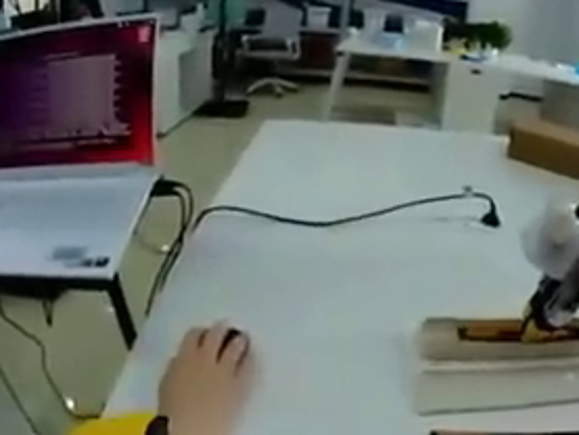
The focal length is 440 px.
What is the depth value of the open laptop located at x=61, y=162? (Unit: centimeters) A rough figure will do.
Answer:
Roughly 66 centimeters from the viewpoint.
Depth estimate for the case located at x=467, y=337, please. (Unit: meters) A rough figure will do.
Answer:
Estimated at 0.50 meters.
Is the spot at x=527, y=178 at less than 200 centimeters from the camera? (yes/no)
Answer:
Yes
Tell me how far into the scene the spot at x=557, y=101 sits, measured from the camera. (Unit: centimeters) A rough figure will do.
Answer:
I'd estimate 345 centimeters.
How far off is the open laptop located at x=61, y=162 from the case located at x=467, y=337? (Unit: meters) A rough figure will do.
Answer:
I'd say 0.67 meters.
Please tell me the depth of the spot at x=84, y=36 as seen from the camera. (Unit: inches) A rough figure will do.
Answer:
Roughly 24 inches from the viewpoint.
